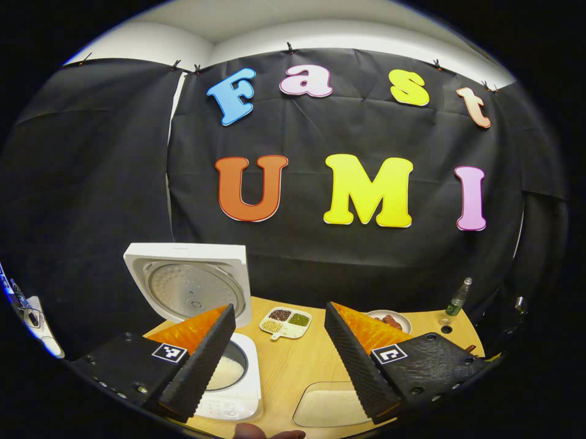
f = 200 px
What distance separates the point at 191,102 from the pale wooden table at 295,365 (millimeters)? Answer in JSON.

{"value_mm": 1222}

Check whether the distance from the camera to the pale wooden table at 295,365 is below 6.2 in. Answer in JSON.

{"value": false}

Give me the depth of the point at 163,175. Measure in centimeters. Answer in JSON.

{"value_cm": 71.0}

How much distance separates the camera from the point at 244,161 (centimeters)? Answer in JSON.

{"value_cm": 71.0}

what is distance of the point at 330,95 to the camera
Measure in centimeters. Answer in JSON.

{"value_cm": 59.9}

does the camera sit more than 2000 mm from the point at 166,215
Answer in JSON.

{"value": false}

